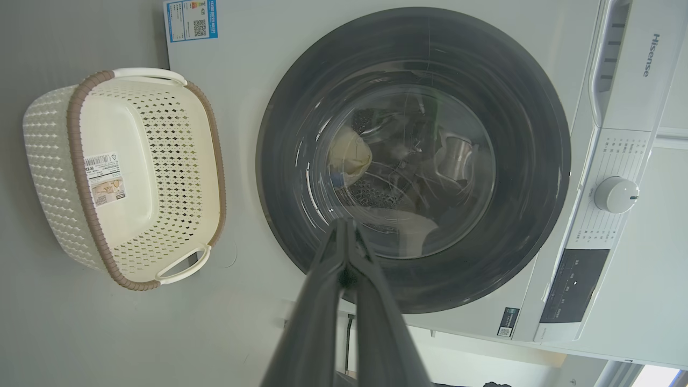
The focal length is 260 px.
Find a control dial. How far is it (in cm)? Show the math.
Pixel: (616, 194)
Edges: (610, 212), (621, 177)
Span in pixels = √((621 − 610)² + (212 − 177)²) = 37 px
True span ≈ 5.2 cm
Depth = focal length × true span ÷ span in pixels = 260 × 5.2 ÷ 37 = 36.5 cm
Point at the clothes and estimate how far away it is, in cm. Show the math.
Pixel: (349, 155)
Edges: (329, 173), (363, 140)
Span in pixels = √((363 − 329)² + (173 − 140)²) = 47 px
True span ≈ 9.1 cm
Depth = focal length × true span ÷ span in pixels = 260 × 9.1 ÷ 47 = 50.3 cm
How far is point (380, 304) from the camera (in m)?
0.067
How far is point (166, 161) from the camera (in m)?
0.488
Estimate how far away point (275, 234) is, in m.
0.485
